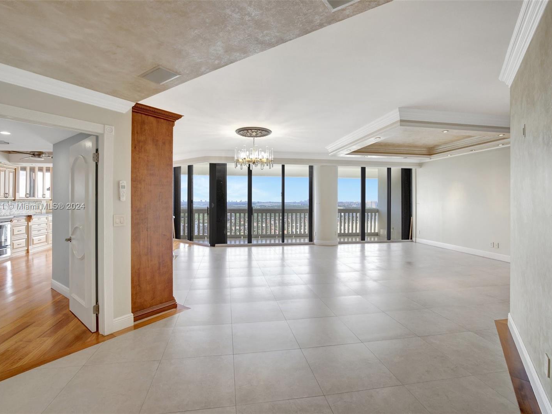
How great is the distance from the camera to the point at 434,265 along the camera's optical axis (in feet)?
18.7

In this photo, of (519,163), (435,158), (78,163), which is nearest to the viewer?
(519,163)

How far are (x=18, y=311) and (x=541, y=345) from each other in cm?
507

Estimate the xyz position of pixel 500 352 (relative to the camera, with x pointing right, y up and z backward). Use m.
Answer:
(1.97, -1.28, -2.43)

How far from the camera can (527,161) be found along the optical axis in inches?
86.9

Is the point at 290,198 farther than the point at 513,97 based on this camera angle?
Yes

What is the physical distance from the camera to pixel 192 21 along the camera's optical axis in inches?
61.4

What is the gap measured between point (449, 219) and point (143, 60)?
807 cm

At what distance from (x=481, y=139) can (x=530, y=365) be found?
5.07 m

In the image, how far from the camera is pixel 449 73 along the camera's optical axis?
116 inches

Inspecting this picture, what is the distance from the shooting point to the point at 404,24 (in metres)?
2.11

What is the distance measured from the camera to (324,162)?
8.01 meters

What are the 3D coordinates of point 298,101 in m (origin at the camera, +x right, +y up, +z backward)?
(0.30, 1.44, -3.70)

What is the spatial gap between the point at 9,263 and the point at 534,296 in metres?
8.11

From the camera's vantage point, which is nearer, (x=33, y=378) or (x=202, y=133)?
(x=33, y=378)

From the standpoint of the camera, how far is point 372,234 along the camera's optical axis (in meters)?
9.69

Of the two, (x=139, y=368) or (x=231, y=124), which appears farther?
(x=231, y=124)

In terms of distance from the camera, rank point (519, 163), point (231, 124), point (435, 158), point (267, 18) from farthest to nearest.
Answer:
point (435, 158), point (231, 124), point (519, 163), point (267, 18)

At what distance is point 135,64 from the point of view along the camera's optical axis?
6.65 ft

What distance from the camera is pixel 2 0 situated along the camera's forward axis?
1.40 m

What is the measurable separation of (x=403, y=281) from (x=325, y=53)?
3.71 meters

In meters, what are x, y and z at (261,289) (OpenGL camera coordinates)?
(-0.23, -1.24, -4.10)

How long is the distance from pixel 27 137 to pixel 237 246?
511 centimetres
